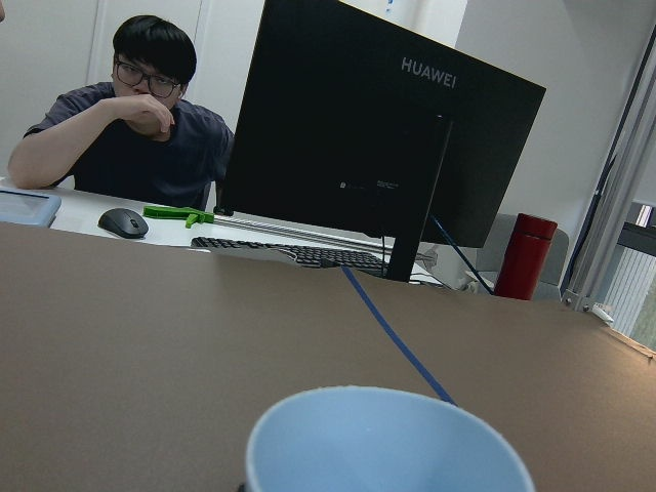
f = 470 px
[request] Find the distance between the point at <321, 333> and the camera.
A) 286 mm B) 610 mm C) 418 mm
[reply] C
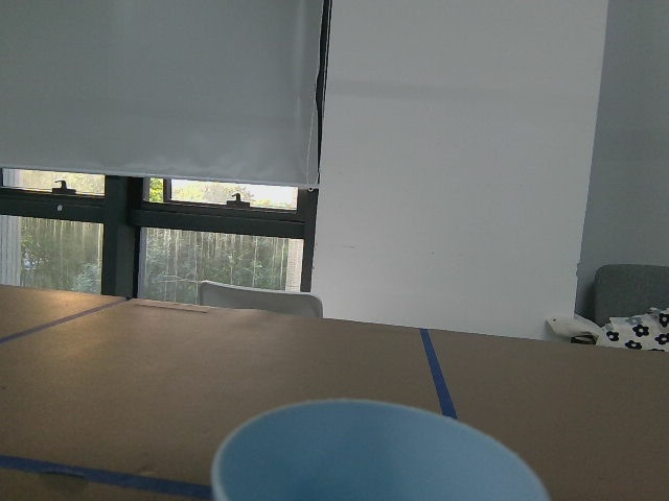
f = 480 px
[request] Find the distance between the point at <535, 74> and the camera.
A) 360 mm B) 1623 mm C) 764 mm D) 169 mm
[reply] B
